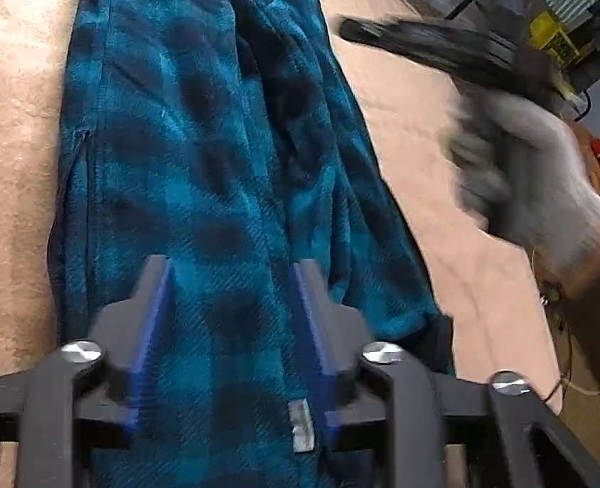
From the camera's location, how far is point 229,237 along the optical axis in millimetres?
259

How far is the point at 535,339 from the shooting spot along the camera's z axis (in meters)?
0.576

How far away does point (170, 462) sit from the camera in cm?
18.5

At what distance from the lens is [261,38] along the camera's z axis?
1.115 feet

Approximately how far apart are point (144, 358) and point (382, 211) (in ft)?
0.986

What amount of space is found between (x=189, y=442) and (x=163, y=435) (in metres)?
0.014

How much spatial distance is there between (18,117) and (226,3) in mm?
202

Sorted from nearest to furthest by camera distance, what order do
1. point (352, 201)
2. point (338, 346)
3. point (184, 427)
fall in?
point (338, 346)
point (184, 427)
point (352, 201)

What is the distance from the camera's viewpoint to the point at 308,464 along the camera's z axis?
0.226 m

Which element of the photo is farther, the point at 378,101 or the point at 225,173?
the point at 378,101

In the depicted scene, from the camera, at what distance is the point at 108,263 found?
208mm

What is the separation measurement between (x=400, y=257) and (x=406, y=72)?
40.4 cm

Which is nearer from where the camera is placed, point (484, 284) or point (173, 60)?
point (173, 60)

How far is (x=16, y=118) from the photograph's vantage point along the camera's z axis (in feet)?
0.738

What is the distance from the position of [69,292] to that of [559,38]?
9.823 feet

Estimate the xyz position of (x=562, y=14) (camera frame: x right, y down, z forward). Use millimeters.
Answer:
(1683, -1262, 2083)

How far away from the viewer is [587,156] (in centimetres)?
188.7

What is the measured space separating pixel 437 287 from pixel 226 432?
0.301 meters

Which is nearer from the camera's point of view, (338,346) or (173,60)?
(338,346)

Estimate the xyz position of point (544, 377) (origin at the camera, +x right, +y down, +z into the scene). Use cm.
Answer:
(36.1, 20.7, 55.6)

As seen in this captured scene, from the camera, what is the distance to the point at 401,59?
0.648 m

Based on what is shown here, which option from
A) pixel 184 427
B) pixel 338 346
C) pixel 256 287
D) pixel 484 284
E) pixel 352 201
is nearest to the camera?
pixel 338 346

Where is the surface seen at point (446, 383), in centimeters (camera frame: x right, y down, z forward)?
(3.3, 3.1, 9.1)
